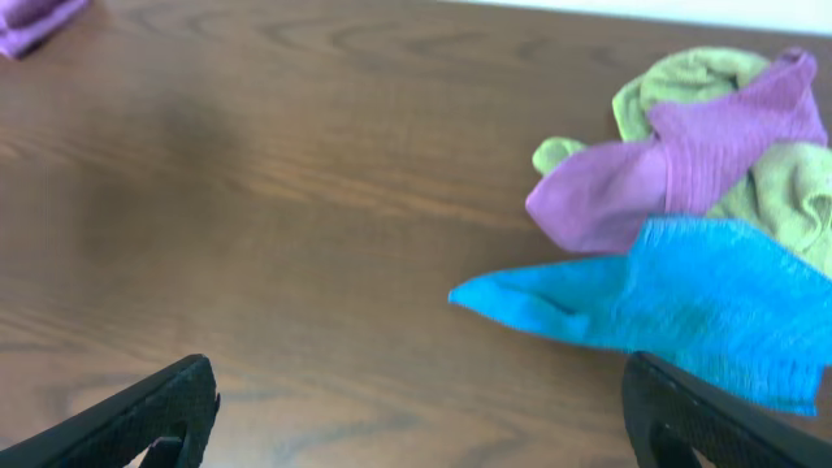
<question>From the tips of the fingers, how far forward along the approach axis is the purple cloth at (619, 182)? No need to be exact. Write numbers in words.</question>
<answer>twenty-eight centimetres</answer>
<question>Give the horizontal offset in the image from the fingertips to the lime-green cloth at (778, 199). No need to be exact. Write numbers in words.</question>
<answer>right by thirty centimetres</answer>
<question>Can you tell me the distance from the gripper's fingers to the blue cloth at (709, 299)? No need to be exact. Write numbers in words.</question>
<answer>thirty-five centimetres</answer>
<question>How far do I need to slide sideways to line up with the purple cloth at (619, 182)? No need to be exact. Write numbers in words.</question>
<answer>right by eighteen centimetres</answer>
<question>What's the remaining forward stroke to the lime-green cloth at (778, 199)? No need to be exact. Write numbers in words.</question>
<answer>twenty-five centimetres</answer>
